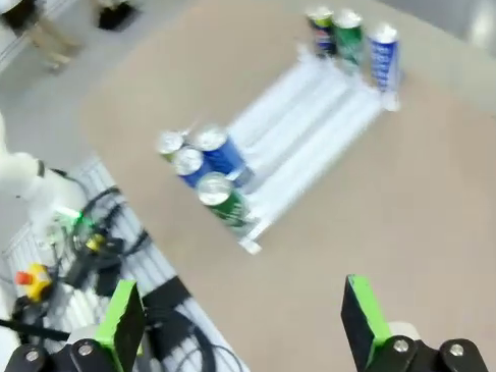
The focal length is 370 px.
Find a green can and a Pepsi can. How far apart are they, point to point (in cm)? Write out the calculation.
Green can: at (348, 33), depth ≈ 61.9 cm
Pepsi can: at (190, 165), depth ≈ 55.5 cm
Difference in the image plane ≈ 35.6 cm
Depth difference = 61.9 − 55.5 = 6.4 cm
Straight-line distance = √(difference in the image plane² + depth difference²) = √(35.6² + 6.4²) = 36.2 cm
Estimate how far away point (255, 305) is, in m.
0.563
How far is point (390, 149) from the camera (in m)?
0.615
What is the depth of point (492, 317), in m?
0.428
